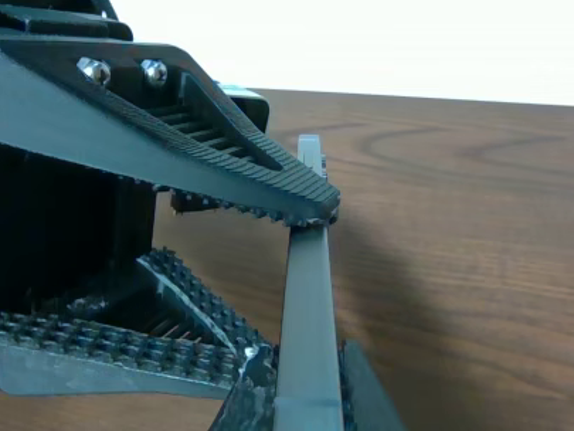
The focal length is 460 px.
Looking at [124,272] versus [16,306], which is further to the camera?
[124,272]

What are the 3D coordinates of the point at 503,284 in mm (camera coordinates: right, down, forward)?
(166, 53, 345)

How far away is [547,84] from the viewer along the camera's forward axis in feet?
1.589

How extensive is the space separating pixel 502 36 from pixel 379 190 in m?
0.207

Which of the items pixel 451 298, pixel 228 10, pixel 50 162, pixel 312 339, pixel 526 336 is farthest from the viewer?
pixel 228 10

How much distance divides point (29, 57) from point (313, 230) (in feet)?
0.232

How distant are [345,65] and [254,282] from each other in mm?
284

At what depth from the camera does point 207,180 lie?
0.100 meters

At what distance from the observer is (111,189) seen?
5.61 inches

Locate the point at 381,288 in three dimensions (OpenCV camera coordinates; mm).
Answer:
(74, 57, 355)

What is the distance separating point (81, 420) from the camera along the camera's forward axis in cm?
30.5

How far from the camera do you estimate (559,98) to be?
492mm

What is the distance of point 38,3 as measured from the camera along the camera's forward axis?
0.181m

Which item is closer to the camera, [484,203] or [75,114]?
[75,114]

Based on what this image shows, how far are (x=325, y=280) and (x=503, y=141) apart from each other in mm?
449

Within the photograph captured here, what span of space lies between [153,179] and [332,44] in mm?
456

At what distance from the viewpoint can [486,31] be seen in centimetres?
46.3

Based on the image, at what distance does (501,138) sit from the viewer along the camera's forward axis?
47.9 centimetres

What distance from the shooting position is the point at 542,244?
368mm

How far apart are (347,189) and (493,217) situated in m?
0.134

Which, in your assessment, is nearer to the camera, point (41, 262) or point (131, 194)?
point (41, 262)

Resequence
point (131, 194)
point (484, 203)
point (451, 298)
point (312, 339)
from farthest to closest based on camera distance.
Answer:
point (484, 203)
point (451, 298)
point (131, 194)
point (312, 339)

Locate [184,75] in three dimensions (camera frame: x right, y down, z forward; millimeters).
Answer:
(-27, -37, 125)
